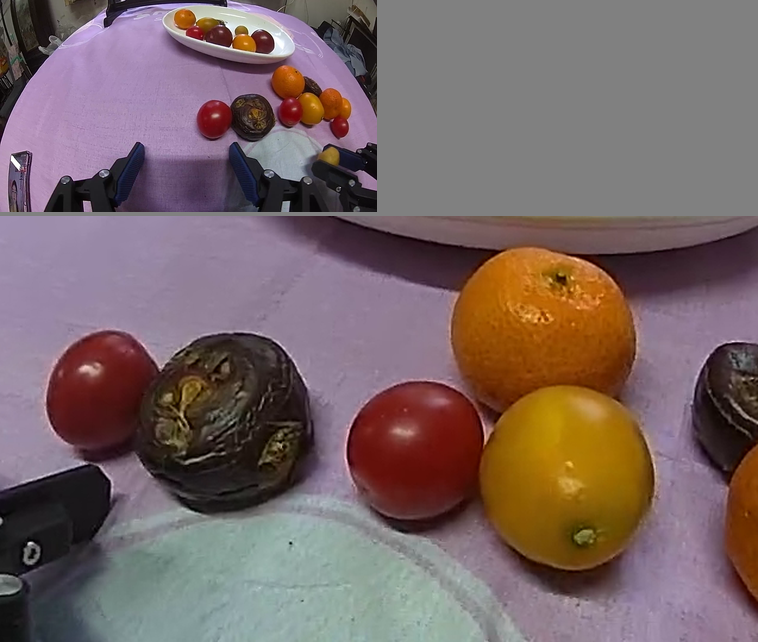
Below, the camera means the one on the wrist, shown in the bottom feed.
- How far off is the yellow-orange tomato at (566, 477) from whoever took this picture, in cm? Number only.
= 13.4
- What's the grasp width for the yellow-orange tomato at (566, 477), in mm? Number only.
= 35
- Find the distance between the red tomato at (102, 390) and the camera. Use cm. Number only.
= 17.5
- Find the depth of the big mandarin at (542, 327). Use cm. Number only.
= 15.7
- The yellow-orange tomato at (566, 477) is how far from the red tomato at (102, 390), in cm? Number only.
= 11.7
